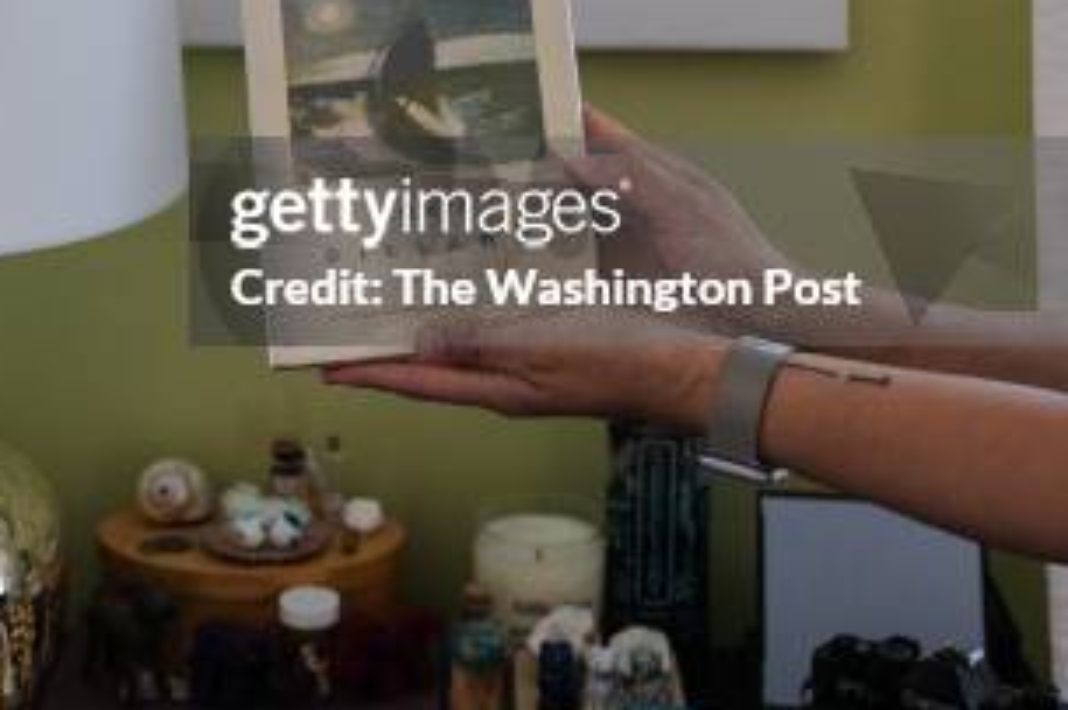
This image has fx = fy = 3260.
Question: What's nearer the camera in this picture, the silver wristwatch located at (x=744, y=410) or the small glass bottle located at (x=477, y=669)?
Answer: The silver wristwatch

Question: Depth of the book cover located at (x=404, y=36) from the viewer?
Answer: 140cm

